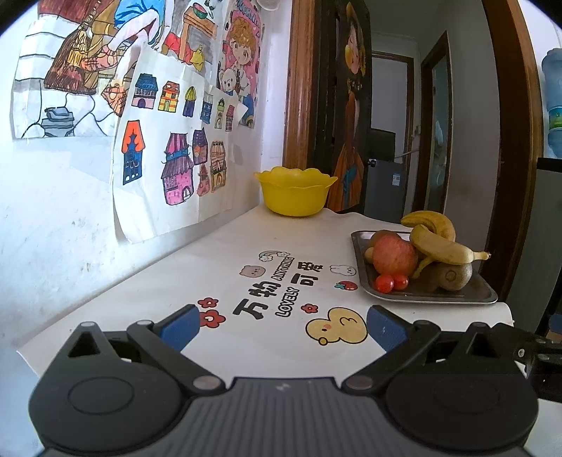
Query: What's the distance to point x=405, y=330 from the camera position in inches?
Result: About 3.5in
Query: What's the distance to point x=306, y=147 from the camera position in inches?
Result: About 30.2in
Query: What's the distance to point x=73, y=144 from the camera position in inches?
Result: About 7.2in
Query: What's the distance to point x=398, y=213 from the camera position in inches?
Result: About 81.7in
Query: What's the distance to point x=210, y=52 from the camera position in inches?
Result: About 15.0in
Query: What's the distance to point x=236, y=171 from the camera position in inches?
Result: About 24.0in
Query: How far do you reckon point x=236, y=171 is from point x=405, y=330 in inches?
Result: About 23.0in
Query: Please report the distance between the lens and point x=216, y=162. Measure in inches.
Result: About 19.5in
